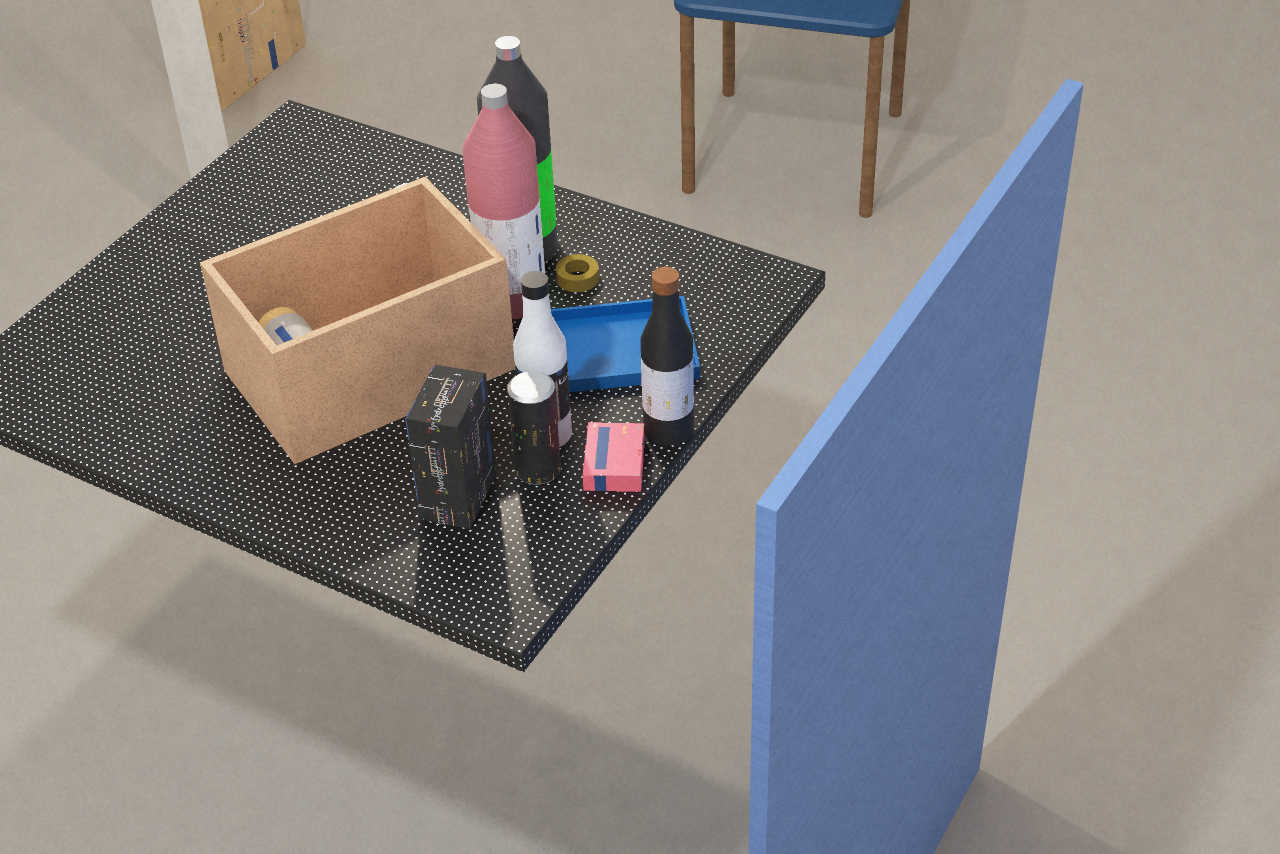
(1) How far into the scene is the point at 1136,346, counting from the camera, in feet? Digits only.
Solution: 12.2
(2) What's the z-distance of the can at 534,427 from the camera, in feet? Digits only.
Solution: 7.1
(3) which of the bottle at 505,189 and the point at 1188,422 does the camera see from farther away
Solution: point at 1188,422
